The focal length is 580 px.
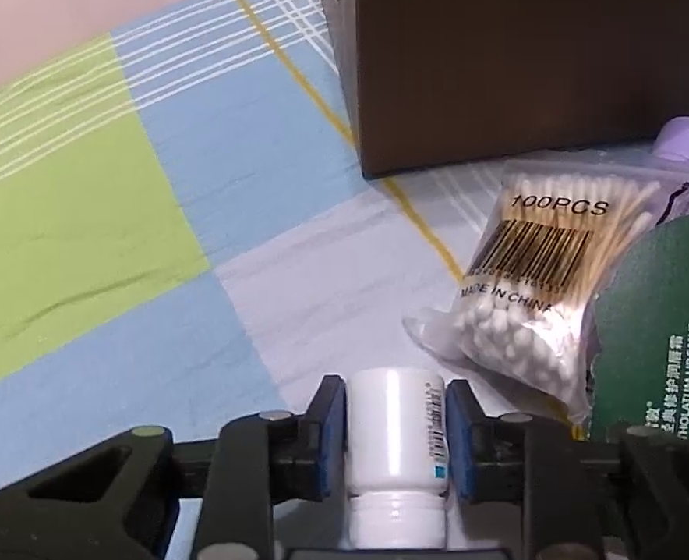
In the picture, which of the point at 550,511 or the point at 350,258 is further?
the point at 350,258

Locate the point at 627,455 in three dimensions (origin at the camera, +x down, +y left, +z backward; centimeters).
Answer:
(3.0, -4.6, -8.5)

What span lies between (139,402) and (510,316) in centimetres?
11.7

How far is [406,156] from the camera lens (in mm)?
204

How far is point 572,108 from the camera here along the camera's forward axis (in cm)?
19.4

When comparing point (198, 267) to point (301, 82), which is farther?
point (301, 82)

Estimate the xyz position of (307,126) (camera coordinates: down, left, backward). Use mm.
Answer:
(-61, 15, -228)

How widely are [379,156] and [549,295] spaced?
8.4cm

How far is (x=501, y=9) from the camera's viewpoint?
152 millimetres

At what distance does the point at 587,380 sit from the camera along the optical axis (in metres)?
0.14

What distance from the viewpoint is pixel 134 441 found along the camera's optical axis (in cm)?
9.8

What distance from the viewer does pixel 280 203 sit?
21.0 centimetres

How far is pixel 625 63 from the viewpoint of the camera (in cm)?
17.7

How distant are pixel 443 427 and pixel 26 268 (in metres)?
0.17

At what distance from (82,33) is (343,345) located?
0.24 m

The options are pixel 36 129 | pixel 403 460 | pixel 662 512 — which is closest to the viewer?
pixel 662 512

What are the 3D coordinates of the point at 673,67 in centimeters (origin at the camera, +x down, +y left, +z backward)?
(-7.8, -12.0, -17.9)

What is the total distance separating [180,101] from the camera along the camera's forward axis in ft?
0.79

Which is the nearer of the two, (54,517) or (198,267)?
(54,517)

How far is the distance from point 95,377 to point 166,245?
54 mm

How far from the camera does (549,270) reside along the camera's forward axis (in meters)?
0.15

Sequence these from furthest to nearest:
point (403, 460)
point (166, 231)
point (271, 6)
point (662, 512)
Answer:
point (271, 6) > point (166, 231) > point (403, 460) > point (662, 512)

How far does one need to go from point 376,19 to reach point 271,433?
0.369 feet
